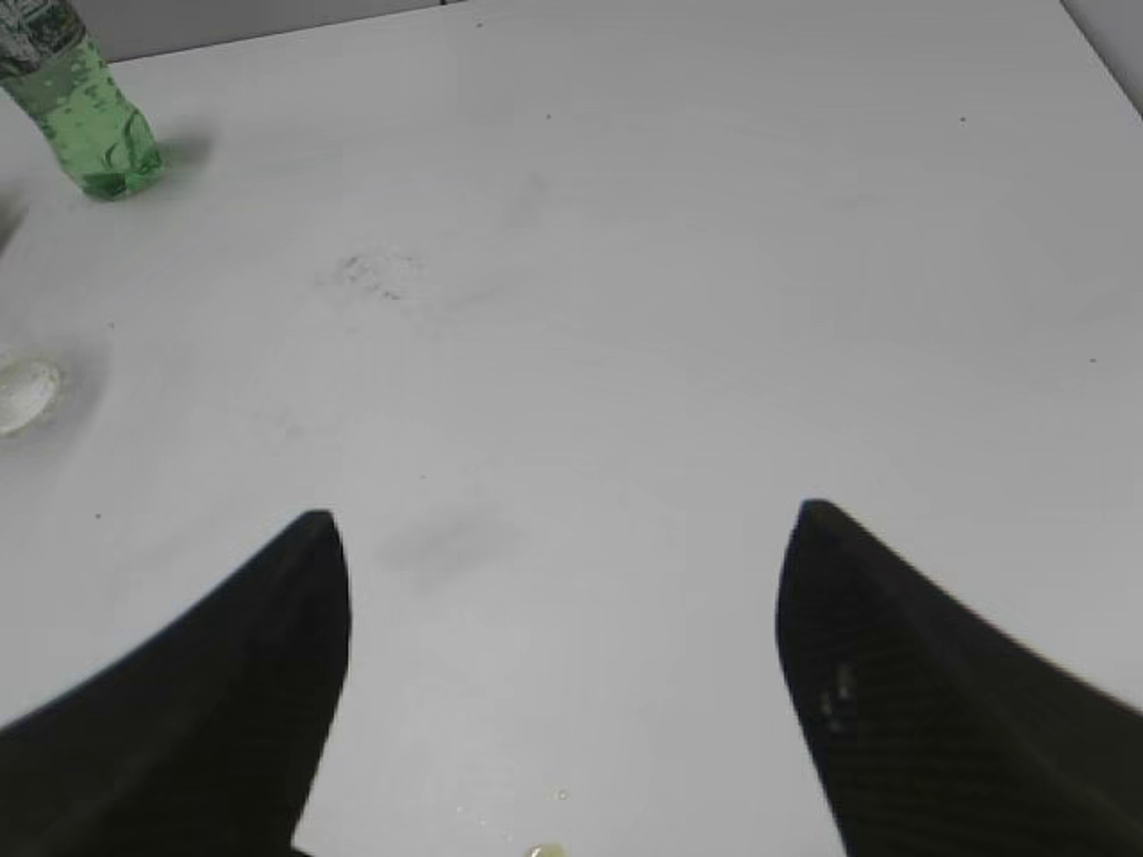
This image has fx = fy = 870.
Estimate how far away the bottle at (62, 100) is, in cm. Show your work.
Actual span ~ 5.1 cm
Edge pixels: (34, 118), (108, 71)
Apparent span = sqrt((108 - 34)**2 + (118 - 71)**2) = 88 px
Depth = focal length * actual span / apparent span = 870 * 5.1 / 88 = 50.4 cm
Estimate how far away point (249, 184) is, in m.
0.558
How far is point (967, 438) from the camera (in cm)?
36.8
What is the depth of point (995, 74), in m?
0.502
